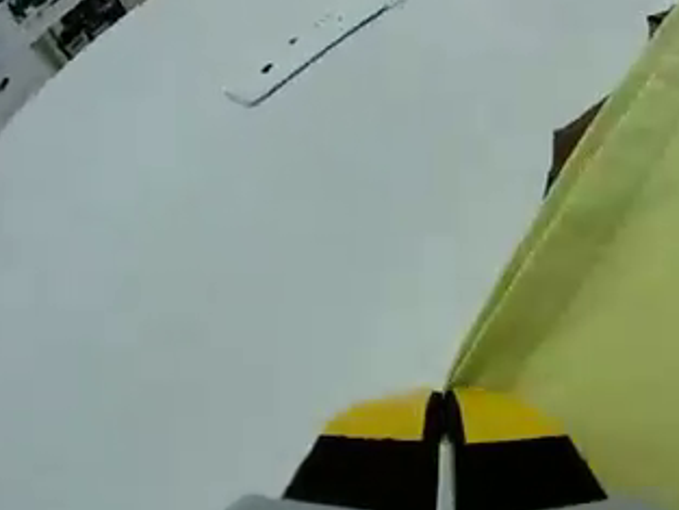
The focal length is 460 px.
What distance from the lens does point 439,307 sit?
0.159m

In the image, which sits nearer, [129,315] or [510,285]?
[510,285]

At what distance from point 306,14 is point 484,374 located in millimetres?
325

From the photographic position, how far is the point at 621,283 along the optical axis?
0.127m

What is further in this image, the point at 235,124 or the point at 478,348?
the point at 235,124

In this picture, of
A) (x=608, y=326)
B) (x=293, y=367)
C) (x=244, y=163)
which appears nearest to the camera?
(x=608, y=326)

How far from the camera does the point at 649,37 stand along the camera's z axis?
0.604 ft

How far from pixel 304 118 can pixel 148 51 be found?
33.5cm

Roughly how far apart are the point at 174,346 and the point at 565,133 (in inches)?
7.82

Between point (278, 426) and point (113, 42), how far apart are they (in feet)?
2.130

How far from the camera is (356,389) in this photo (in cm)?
15.5

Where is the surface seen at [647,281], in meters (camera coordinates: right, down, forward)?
(0.098, 0.011, 0.123)

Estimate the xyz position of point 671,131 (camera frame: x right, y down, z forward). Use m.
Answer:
(0.133, -0.048, 0.145)

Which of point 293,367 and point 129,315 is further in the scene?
point 129,315

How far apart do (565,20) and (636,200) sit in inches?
5.79

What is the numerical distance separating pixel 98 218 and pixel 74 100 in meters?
0.308

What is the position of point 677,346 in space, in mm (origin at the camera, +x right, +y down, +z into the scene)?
(99, 32, 108)

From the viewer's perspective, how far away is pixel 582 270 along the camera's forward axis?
135 mm

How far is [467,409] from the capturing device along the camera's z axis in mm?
103

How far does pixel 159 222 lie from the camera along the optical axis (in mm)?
256

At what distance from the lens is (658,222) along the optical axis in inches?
5.09

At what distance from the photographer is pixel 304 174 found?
0.226 meters

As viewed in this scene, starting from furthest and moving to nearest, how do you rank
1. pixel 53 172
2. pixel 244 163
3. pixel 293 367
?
pixel 53 172, pixel 244 163, pixel 293 367
